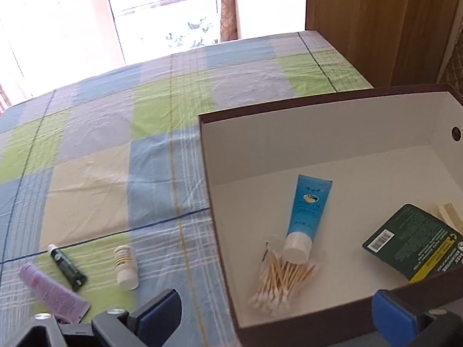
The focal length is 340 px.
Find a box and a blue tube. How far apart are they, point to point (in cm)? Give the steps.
Box: pixel (393, 147), depth ≈ 48.0 cm
Blue tube: pixel (312, 192), depth ≈ 42.7 cm
Offset across the image ≈ 14.8 cm
Depth offset = 48.0 - 42.7 = 5.3 cm
Total distance = sqrt(offset across the image^2 + depth offset^2) = sqrt(14.8^2 + 5.3^2) = 15.7 cm
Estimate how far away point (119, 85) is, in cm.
61.5
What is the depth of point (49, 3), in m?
1.21
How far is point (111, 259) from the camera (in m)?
0.38
